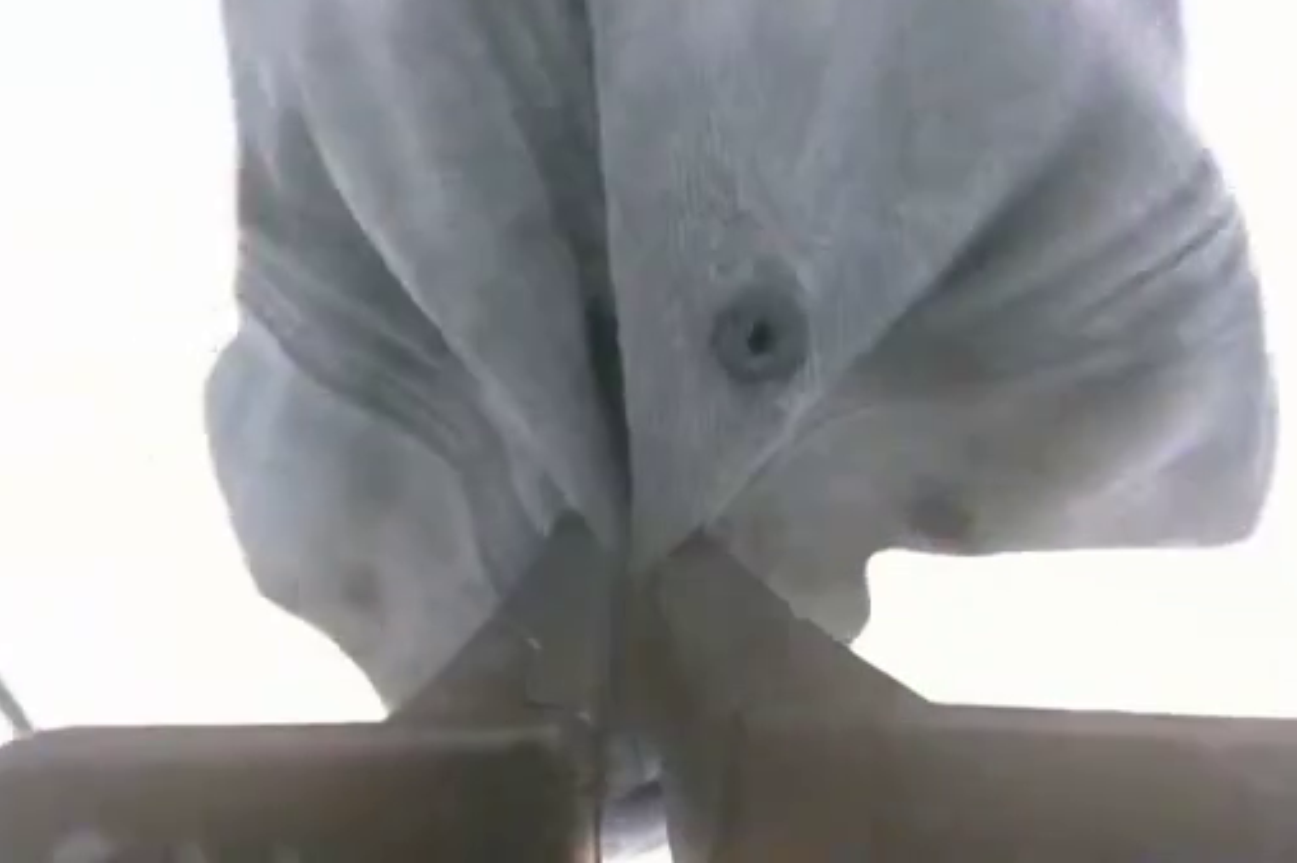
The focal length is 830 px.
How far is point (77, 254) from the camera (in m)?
0.199
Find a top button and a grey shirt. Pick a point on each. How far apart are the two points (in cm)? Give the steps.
Top button: at (762, 335), depth ~ 10.3 cm
Grey shirt: at (744, 238), depth ~ 10.3 cm
Gap in the image plane ~ 1.2 cm
Depth gap = 10.3 - 10.3 = 0.0 cm
Total distance = sqrt(gap in the image plane**2 + depth gap**2) = sqrt(1.2**2 + 0.0**2) = 1.2 cm
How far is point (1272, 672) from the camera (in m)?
0.146
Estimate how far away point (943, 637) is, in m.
0.163
